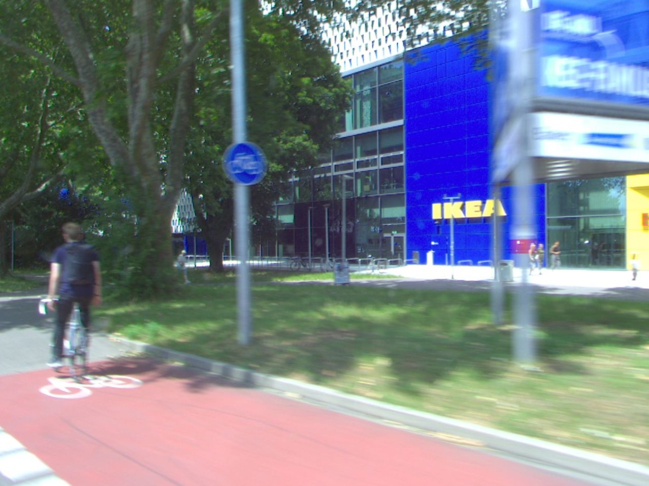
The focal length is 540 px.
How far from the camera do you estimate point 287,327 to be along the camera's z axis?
878cm

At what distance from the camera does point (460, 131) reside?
35723 mm

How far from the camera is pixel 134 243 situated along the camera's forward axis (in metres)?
13.5

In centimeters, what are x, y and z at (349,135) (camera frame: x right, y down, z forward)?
(209, -840, 4376)

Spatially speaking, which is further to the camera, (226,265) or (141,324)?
(226,265)

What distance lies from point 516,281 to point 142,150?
18207 mm

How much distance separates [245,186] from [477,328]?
166 inches

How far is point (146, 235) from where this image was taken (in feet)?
45.1

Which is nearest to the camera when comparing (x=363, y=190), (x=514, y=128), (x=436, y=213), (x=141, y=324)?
(x=514, y=128)

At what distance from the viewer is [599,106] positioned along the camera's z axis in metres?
5.79

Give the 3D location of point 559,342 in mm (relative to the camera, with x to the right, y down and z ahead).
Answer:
(2878, 1178, 6393)

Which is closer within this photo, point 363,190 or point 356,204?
point 356,204

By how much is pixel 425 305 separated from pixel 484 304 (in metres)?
1.33

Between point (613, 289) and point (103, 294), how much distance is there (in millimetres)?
19488

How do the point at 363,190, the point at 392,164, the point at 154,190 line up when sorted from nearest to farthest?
1. the point at 154,190
2. the point at 392,164
3. the point at 363,190

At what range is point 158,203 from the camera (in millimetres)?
13485

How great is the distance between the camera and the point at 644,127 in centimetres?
600

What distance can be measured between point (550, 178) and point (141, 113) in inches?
316

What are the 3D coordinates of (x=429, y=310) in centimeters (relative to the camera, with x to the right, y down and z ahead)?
(203, 126, 1029)

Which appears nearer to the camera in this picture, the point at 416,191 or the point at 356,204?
the point at 416,191

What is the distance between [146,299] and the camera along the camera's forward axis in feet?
44.2

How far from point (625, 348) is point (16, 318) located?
38.8 ft

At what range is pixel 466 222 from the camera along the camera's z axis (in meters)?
35.4
